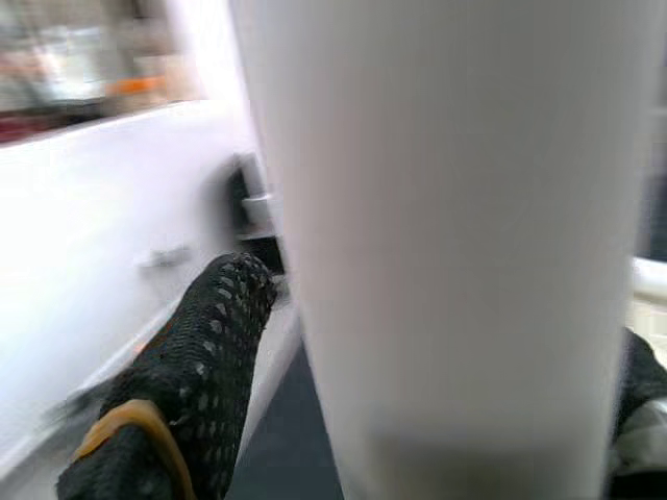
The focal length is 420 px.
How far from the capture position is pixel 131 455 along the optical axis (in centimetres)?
7.5

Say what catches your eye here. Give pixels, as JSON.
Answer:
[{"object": "leg", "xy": [447, 239]}]

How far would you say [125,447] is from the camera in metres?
0.076

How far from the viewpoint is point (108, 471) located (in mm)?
74

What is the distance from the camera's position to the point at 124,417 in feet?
0.260

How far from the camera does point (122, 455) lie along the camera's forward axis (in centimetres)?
7.5

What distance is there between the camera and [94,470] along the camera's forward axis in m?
0.075

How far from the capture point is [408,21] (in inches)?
2.89

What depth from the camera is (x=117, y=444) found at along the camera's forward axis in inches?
3.00
